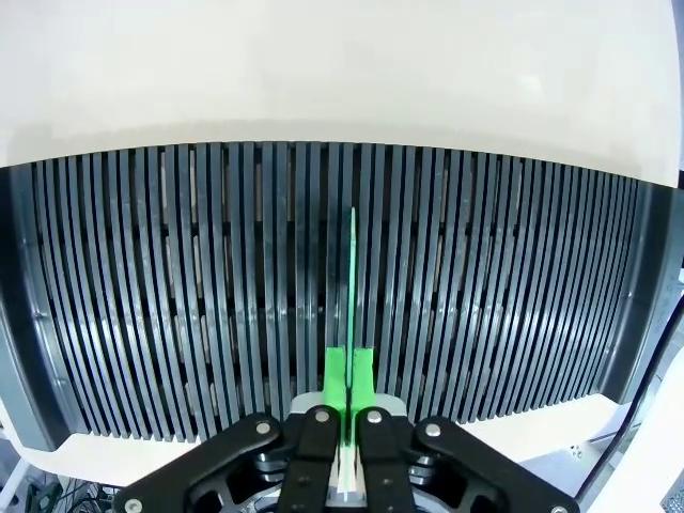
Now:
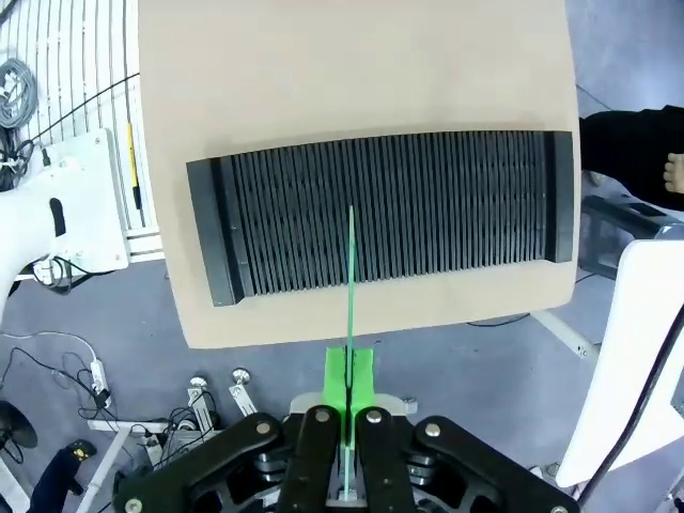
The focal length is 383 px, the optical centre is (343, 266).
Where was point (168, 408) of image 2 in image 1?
hidden
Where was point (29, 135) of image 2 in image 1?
out of view
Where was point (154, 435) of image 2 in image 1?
hidden
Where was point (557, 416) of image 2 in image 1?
hidden
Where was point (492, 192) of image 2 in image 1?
[560, 289]
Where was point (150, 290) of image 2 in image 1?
hidden
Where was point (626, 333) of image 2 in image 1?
[648, 453]
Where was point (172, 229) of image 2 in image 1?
out of view
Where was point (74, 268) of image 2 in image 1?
out of view
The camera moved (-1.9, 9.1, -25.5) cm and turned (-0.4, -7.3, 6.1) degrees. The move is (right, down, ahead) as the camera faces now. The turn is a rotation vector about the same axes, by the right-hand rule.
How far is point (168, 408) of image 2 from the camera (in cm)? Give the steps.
Match in image 1: hidden, so can't triangulate
Depth ~ 158.6 cm
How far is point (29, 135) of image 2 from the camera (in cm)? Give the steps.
Match in image 1: out of view, so can't triangulate
Depth ~ 52.3 cm
